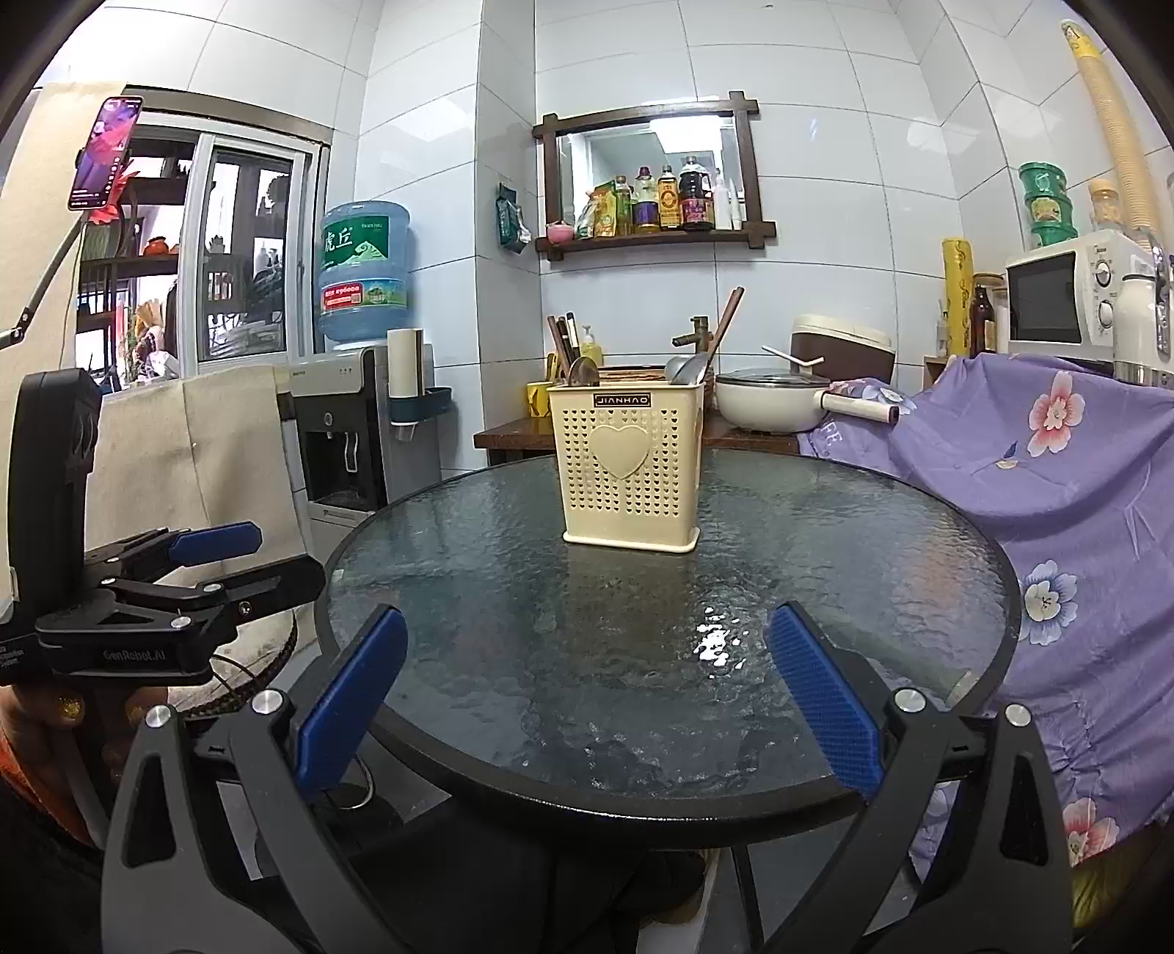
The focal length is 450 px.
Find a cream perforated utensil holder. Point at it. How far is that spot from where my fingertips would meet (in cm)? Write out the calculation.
Where the fingertips would meet: at (590, 599), depth ≈ 12.9 cm
Cream perforated utensil holder: at (629, 470), depth ≈ 41.2 cm
Forward = object depth - fingertip depth = 41.2 - 12.9 = 28.3 cm
Right of the fingertips ≈ 3.8 cm
Down from the fingertips ≈ -4.0 cm
Distance = √(forward² + right² + down²) = √(28.3² + 3.8² + (-4.0)²) = 28.8 cm
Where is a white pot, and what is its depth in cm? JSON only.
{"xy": [764, 404], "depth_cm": 91.5}
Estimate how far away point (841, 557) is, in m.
0.375
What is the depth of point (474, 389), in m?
1.189
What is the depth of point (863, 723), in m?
0.062
